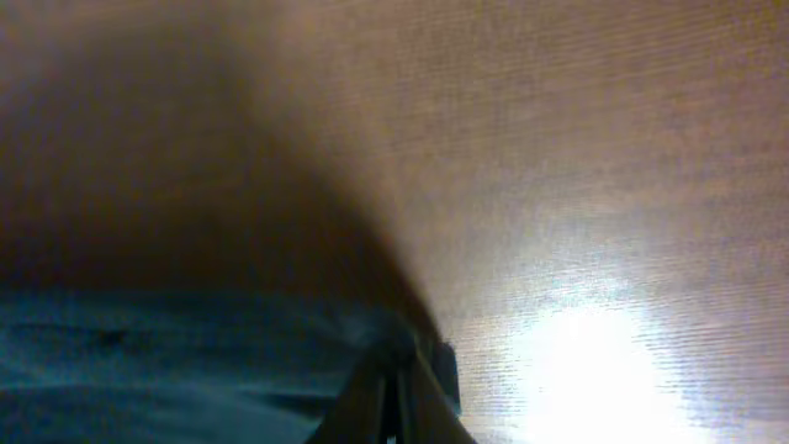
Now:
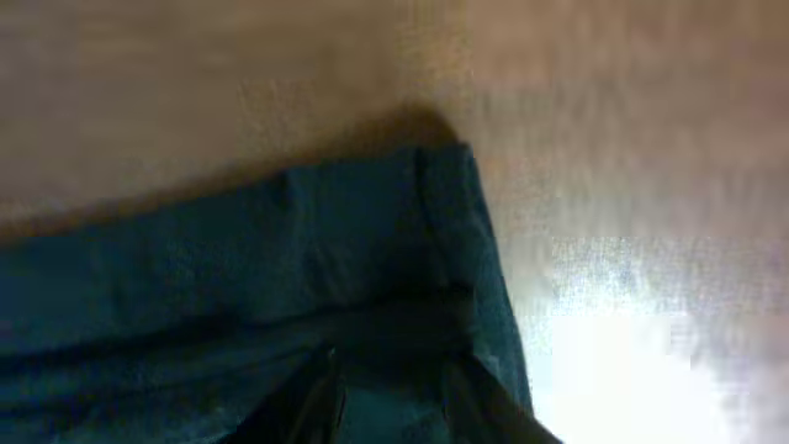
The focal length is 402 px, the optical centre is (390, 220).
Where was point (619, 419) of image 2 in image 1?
[510, 329]
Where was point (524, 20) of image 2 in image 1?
[462, 155]
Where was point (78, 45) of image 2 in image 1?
[271, 160]
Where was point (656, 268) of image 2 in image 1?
[523, 258]
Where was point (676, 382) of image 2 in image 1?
[535, 311]
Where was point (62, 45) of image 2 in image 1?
[264, 159]
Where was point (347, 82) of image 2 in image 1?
[388, 178]
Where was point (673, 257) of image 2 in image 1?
[530, 253]
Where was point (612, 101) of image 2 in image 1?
[500, 188]
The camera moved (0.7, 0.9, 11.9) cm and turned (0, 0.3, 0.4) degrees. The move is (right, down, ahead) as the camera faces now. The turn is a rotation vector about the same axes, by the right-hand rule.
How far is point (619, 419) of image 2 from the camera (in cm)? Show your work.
Same point in image 1: (510, 329)
Lens distortion: small
With the camera's turn undone = (510, 329) rotated by (0, -0.3, -0.4) degrees = (508, 328)
Disparity in x = 508 − 619 = -111 px
Pixels from centre = 508 − 390 = 118 px
Depth = (focal length × move right − pixels from centre × move ahead) / disparity = (402 × 0.7 − 118 × 11.9) / (-111) = (281.4 − 1404.2) / (-111) = -1122.8 / (-111) = 10.1 cm
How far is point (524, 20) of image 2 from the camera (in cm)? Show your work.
Same point in image 1: (462, 155)
Lens distortion: small
With the camera's turn undone = (462, 155) rotated by (0, -0.3, -0.4) degrees = (459, 155)
Disparity in y = 155 − 20 = 135 px
Pixels from centre = 155 − 220 = -65 px
Depth = (focal length × move down − pixels from centre × move ahead) / disparity = (402 × 0.9 − (-65) × 11.9) / 135 = (361.8 − (-773.5)) / 135 = 1135.3 / 135 = 8.4 cm
